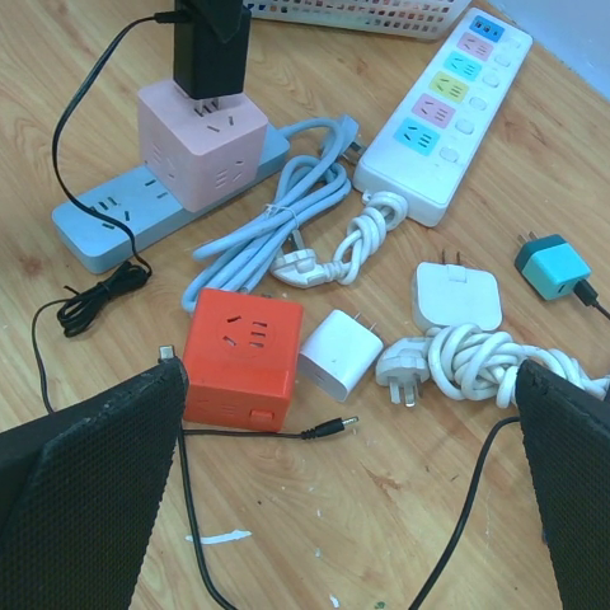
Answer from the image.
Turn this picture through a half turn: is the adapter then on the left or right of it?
right
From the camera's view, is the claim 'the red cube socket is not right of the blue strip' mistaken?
yes
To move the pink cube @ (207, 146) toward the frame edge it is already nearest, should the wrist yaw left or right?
right
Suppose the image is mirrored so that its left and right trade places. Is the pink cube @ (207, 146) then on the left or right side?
right
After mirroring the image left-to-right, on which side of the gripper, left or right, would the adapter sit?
right
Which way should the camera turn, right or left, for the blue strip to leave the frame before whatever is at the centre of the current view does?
right
